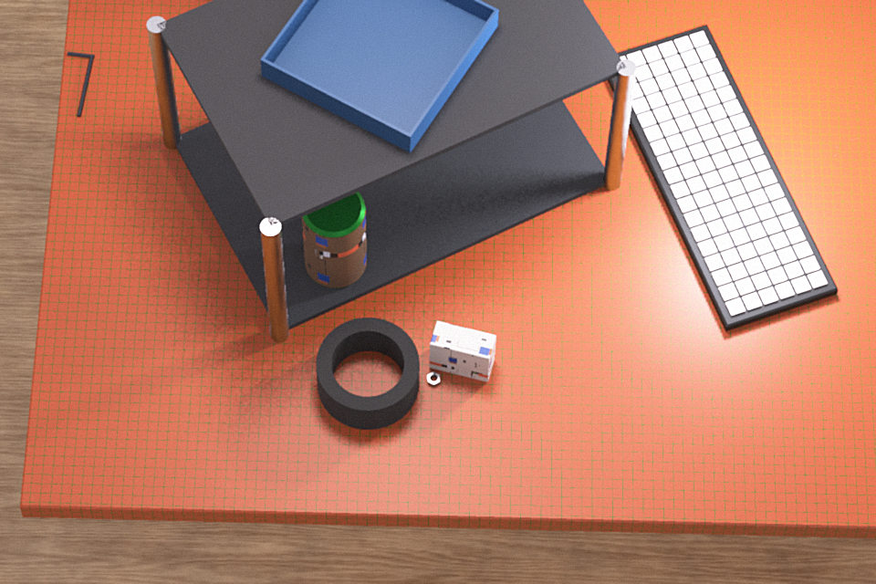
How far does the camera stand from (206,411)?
3.010 metres

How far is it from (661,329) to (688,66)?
324 millimetres

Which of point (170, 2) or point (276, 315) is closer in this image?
point (276, 315)

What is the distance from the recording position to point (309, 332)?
10.018ft

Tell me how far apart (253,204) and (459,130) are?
320 millimetres

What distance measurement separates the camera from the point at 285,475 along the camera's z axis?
2.977 metres

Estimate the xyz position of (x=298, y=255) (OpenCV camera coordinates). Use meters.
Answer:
(-0.150, -0.040, 3.087)

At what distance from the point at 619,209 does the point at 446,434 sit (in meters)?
0.329

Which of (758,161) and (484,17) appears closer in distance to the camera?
(484,17)

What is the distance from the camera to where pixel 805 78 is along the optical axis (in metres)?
3.206

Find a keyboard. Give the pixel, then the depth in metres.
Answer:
(722, 182), 3.128 metres

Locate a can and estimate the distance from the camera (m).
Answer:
[336,242], 2.972 m

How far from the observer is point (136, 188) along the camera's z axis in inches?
123.31

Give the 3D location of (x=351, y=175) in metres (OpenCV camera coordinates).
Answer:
(-0.086, -0.116, 2.869)

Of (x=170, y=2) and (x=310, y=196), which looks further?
(x=170, y=2)

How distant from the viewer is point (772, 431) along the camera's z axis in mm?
3006

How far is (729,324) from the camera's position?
3048mm

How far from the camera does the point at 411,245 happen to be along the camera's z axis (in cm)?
309.4

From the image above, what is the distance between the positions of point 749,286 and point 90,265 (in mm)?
706
